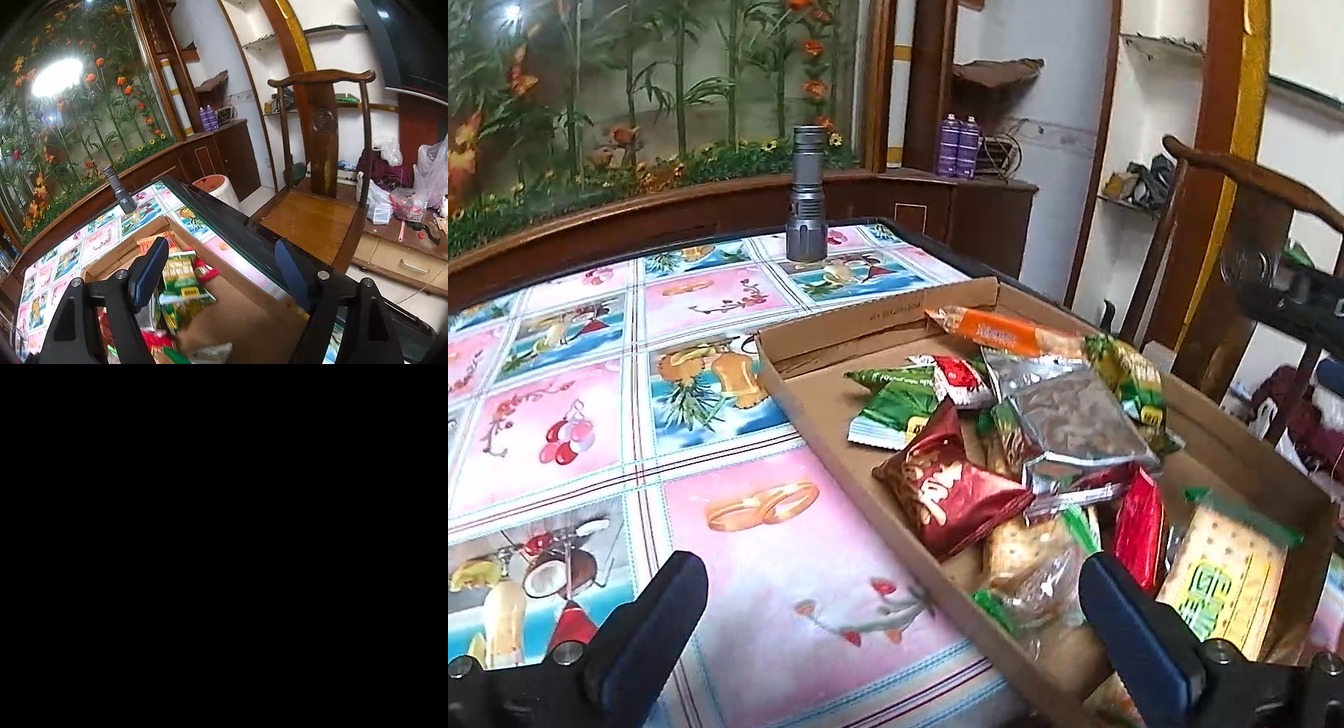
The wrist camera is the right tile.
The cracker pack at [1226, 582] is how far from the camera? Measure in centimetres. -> 11.3
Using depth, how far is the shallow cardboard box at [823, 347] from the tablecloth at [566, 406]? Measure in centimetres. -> 18.1
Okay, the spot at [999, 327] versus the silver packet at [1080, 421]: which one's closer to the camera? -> silver packet at [1080, 421]
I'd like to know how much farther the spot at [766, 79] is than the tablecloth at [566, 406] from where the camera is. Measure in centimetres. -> 89.0
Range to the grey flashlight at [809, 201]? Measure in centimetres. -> 46.1
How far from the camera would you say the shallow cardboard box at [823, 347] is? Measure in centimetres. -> 28.7
